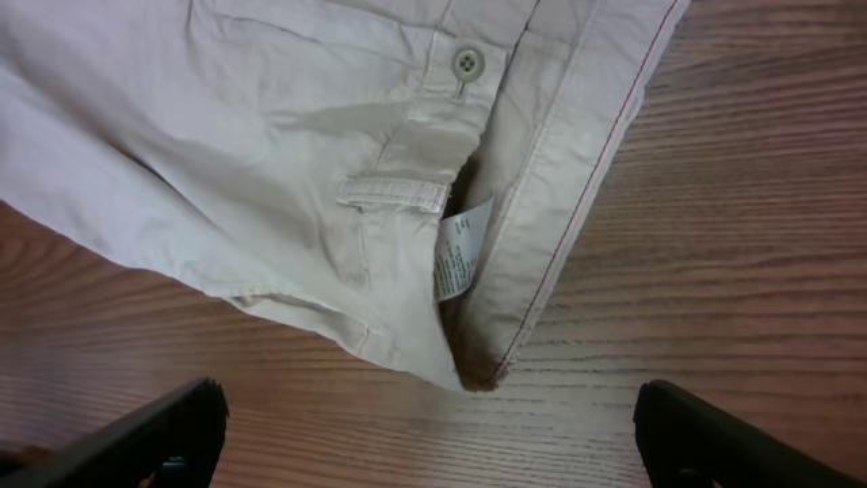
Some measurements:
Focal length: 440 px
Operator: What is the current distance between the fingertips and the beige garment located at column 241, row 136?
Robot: ~24.7 centimeters.
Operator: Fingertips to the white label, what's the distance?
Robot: ~11.6 centimeters.
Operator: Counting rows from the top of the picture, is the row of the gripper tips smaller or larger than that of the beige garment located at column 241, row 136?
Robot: Larger.
